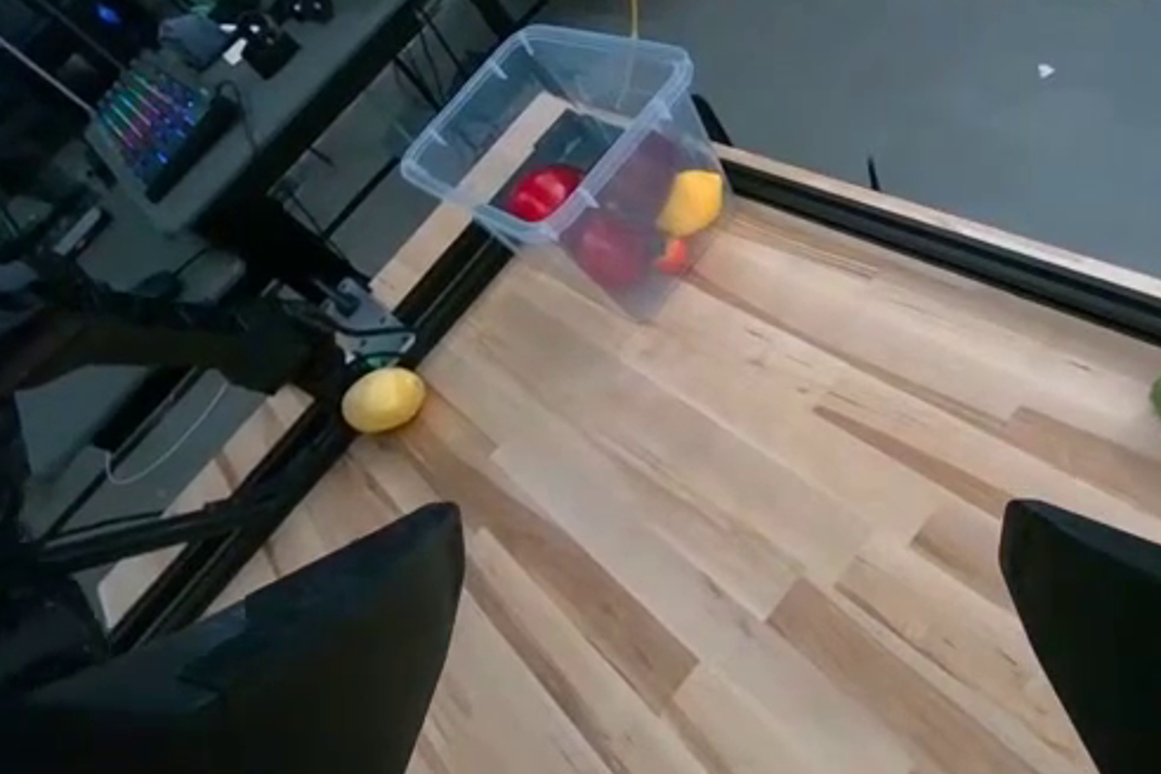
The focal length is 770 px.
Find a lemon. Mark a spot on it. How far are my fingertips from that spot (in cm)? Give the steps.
Where the fingertips would meet: at (750, 532), depth ~ 10.9 cm
Lemon: at (385, 399), depth ~ 71.1 cm
Forward = object depth - fingertip depth = 71.1 - 10.9 = 60.2 cm
Right of the fingertips ~ -28.0 cm
Down from the fingertips ~ -2.1 cm
Distance = sqrt(forward**2 + right**2 + down**2) = sqrt(60.2**2 + (-28.0)**2 + (-2.1)**2) = 66.4 cm
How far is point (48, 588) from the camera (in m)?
0.299
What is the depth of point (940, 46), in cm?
192.2
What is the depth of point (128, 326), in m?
0.470
